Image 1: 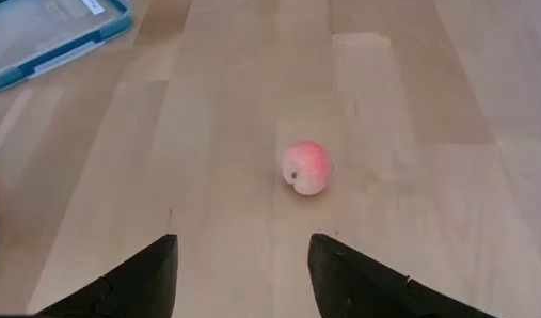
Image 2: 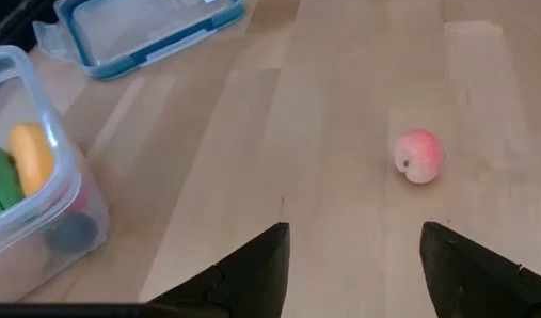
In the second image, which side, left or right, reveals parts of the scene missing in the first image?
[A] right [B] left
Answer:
B
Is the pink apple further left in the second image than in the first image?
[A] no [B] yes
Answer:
A
